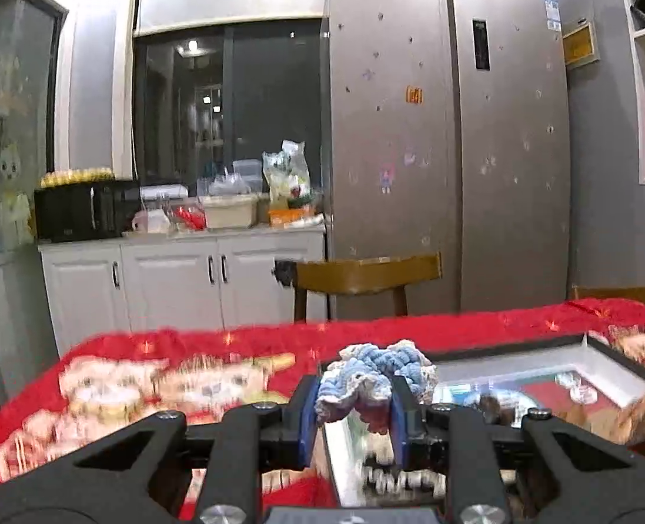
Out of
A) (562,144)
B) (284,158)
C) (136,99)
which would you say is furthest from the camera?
(136,99)

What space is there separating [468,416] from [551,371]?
405mm

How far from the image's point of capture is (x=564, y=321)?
60.0 centimetres

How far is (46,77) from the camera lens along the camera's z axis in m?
1.917

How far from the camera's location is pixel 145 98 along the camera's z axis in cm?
216.8

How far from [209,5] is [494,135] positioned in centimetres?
165.2

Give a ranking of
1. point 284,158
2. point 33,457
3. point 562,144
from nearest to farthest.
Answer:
point 33,457 < point 562,144 < point 284,158

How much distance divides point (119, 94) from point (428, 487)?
2.389 metres

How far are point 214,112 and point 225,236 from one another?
795 mm

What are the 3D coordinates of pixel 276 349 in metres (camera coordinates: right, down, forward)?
(-0.062, 0.115, 0.575)

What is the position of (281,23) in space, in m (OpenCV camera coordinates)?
(-0.238, -1.275, 2.103)

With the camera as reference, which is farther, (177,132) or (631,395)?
(177,132)

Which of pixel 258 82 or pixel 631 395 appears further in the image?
pixel 258 82

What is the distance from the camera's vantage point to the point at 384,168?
4.744ft

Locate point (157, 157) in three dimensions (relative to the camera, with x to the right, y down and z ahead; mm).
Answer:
(-895, -566, 2227)

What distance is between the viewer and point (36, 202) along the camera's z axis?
5.781 ft

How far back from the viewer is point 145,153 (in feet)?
7.285

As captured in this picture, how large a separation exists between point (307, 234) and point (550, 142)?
1.044 m

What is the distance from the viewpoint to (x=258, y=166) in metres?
2.076

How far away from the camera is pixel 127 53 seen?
2.034 meters

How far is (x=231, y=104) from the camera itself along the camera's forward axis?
218.6 cm

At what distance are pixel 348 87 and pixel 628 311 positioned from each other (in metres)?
1.118
